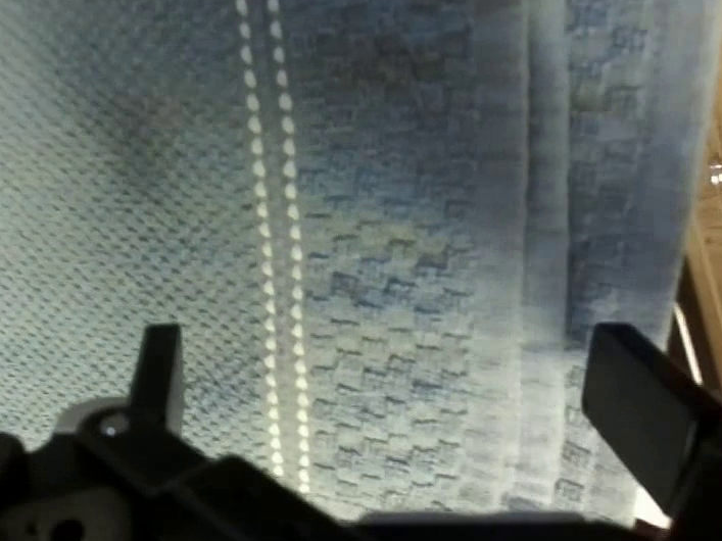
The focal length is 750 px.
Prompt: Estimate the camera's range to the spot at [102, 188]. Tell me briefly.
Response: Close to 21.2 cm.

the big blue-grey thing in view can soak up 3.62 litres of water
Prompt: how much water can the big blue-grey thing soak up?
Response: 3.62 litres

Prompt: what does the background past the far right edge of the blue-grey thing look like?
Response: it's a brown, wood-like surface.

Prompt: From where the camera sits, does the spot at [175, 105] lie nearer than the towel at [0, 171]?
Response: yes

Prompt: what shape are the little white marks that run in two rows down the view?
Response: small triangles or teardrops

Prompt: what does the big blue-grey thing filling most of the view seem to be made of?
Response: it seems to be made of woven, textured fabric.

